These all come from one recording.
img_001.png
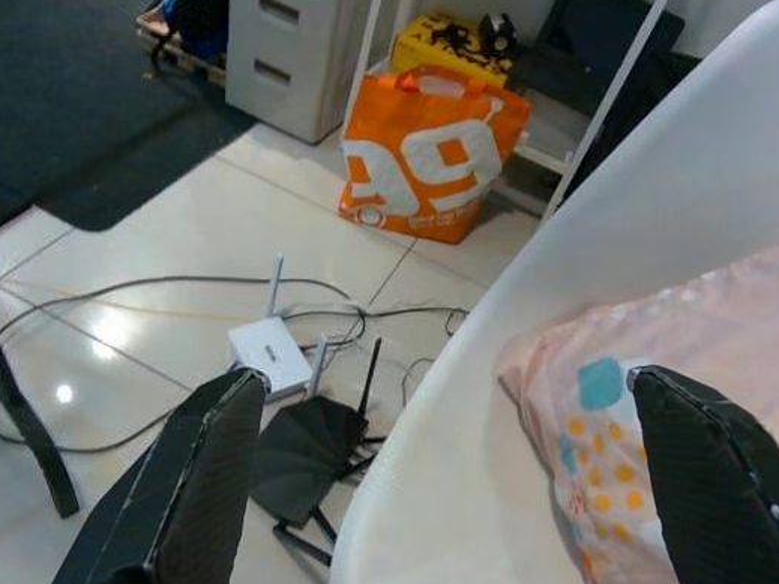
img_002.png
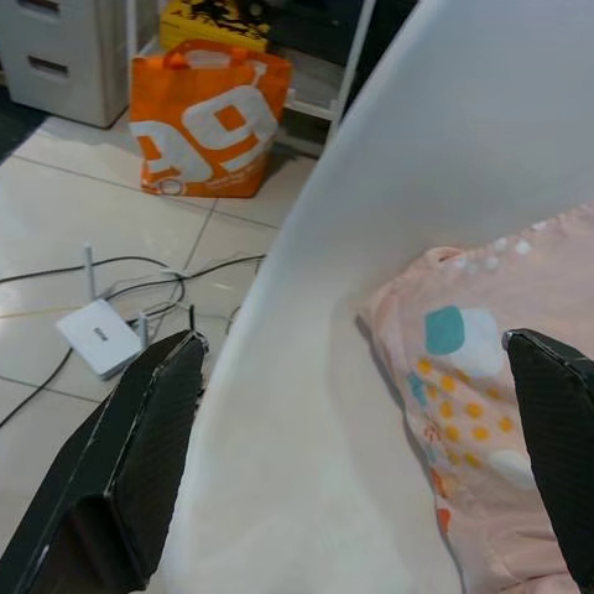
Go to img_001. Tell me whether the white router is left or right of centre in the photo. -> left
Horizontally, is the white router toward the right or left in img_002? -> left
